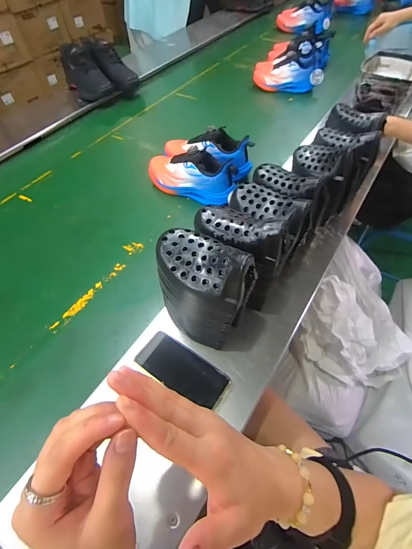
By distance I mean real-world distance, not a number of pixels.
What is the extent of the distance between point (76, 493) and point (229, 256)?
0.267 metres

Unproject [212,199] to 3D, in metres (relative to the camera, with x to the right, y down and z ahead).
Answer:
(0.018, -0.197, 0.742)

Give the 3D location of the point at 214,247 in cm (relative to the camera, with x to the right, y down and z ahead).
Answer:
(1.1, -3.6, 38.3)

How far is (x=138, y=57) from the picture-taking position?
1.706m

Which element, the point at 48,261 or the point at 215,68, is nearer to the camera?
the point at 48,261

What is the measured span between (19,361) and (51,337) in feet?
0.218

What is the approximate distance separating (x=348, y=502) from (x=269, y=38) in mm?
2206

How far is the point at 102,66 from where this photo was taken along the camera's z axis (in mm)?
1147

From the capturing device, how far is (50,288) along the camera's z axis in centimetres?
63.0

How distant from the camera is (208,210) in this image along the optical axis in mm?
437

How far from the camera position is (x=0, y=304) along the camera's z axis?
598 mm

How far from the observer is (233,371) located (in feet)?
1.579

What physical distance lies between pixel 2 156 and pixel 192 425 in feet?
3.703

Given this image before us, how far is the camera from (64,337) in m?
0.566

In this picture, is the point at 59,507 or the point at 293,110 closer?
the point at 59,507

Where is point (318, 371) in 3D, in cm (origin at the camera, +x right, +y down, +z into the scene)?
(31.7, 27.3, 79.3)

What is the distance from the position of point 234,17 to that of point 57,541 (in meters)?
2.436

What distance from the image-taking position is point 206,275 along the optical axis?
0.370 metres

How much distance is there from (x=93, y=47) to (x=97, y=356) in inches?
47.66

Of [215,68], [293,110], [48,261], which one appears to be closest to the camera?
[48,261]

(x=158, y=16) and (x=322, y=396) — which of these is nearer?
(x=322, y=396)

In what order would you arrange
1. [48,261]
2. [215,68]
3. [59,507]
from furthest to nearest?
[215,68] → [48,261] → [59,507]

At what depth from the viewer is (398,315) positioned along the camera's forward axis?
1034 millimetres
